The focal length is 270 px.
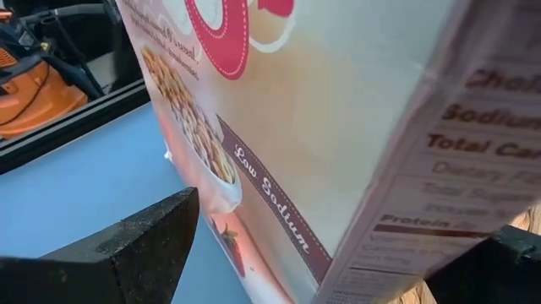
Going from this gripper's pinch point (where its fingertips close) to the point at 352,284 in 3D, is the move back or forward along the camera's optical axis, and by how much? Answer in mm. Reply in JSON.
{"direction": "back", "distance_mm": 38}

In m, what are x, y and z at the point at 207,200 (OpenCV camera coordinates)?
(-0.041, 0.029, 0.170)

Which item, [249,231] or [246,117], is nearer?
[246,117]

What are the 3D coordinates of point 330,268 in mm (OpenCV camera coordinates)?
(15, 29, 70)

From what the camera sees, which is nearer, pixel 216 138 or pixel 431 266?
pixel 431 266

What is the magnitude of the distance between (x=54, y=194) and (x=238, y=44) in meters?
0.26

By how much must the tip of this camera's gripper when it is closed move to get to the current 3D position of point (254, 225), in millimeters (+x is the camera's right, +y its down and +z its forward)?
(-18, 10, 1)

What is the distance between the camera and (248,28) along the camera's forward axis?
62 millimetres

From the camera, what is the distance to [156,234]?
0.07 meters

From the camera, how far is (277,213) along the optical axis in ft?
0.28

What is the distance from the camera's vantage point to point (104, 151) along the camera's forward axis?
0.887 feet

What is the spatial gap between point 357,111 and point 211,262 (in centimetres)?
18.5

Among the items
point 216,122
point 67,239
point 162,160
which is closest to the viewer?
point 216,122

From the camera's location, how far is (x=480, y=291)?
0.222ft

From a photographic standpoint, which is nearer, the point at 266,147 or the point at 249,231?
the point at 266,147

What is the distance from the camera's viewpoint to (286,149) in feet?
0.22

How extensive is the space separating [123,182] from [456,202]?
25.9 cm

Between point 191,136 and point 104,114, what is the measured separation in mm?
206

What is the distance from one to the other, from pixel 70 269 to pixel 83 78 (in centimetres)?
153.8

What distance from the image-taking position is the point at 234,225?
137 mm

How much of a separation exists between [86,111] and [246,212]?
0.26 meters

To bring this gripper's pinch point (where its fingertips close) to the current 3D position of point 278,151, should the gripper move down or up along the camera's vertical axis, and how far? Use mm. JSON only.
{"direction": "up", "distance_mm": 20}

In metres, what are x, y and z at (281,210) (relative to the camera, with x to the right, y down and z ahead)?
(0.003, 0.017, 0.082)

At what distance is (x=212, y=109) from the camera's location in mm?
102

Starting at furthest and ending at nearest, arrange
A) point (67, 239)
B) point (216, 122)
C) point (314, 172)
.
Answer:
1. point (67, 239)
2. point (216, 122)
3. point (314, 172)

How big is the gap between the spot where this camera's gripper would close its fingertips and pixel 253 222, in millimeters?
20

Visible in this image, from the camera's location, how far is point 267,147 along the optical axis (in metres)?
0.07
